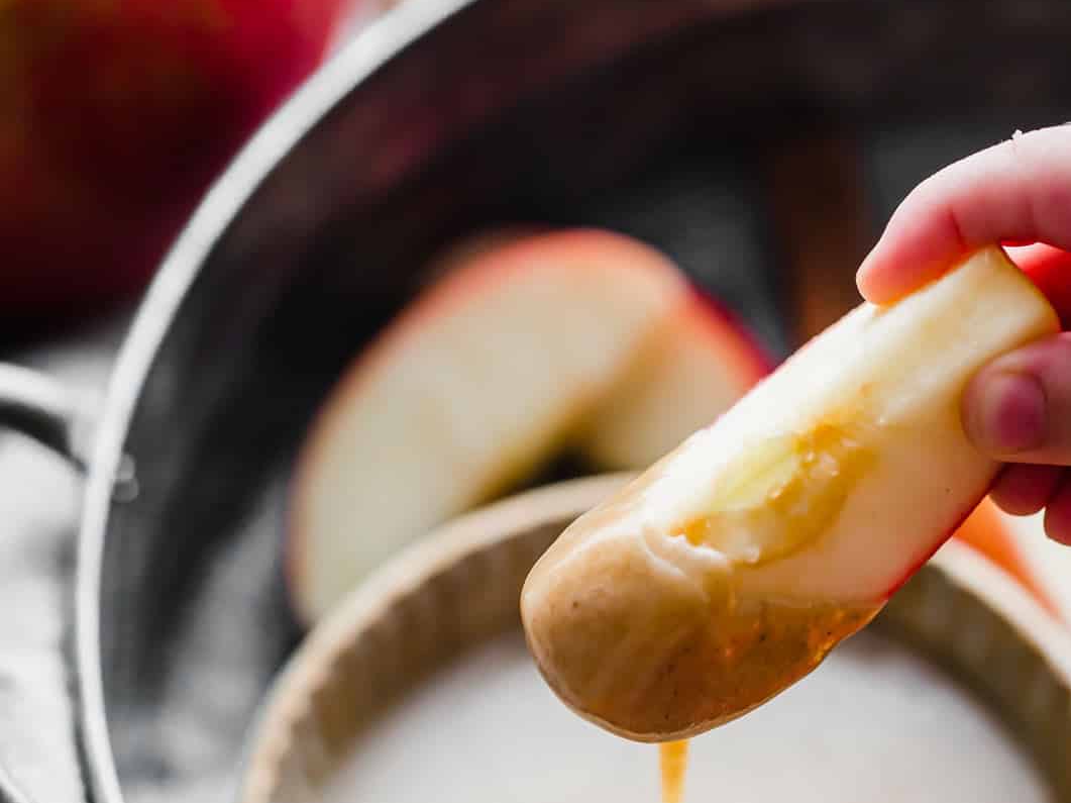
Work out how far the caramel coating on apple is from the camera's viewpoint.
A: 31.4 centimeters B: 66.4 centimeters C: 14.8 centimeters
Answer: A
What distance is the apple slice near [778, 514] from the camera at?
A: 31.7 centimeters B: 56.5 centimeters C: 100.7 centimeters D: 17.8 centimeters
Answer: A
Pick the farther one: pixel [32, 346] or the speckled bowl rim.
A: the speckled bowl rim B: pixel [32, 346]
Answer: B
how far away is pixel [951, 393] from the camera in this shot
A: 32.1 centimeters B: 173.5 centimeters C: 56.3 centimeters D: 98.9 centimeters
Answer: A
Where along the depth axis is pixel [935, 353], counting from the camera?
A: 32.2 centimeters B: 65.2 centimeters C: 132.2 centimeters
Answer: A
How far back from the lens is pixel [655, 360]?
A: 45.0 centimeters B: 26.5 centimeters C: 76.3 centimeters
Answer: A
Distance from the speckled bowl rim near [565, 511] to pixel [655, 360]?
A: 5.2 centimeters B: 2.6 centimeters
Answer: A
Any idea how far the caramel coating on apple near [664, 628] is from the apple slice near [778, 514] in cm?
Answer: 1.7 centimeters
